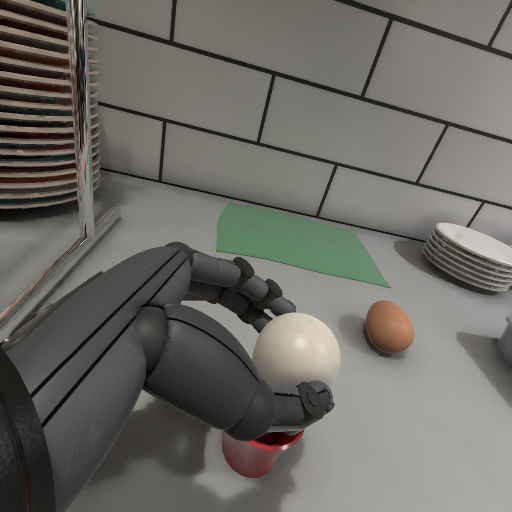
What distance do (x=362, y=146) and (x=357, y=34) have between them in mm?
161

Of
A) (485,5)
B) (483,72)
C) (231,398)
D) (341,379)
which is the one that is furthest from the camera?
(483,72)

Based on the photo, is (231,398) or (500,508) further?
(500,508)

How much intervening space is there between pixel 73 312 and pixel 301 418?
3.22 inches

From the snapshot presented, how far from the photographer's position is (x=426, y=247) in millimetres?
526

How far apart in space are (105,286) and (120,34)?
0.51 metres

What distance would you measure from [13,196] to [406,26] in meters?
0.56

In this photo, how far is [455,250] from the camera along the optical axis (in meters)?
0.47

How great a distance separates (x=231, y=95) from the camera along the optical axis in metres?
0.47

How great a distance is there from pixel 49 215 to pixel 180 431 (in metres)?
0.31

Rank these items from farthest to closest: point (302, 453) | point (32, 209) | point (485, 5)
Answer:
point (485, 5), point (32, 209), point (302, 453)

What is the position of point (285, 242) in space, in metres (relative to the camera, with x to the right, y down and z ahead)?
(0.045, -0.021, 0.457)

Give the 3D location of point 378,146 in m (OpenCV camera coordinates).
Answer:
(0.213, -0.190, 0.519)

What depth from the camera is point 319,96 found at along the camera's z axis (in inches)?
18.82

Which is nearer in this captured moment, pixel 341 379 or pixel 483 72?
pixel 341 379

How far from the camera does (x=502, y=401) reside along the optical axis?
0.927ft

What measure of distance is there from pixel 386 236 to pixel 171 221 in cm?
41.3

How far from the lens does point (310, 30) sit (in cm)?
43.4

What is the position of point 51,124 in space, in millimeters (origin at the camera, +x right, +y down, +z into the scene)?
(-244, -157, 358)

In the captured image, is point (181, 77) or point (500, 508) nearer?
point (500, 508)

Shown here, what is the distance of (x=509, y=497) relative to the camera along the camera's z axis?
0.21 meters

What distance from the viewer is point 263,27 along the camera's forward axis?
43.1 cm

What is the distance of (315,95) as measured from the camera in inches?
18.79
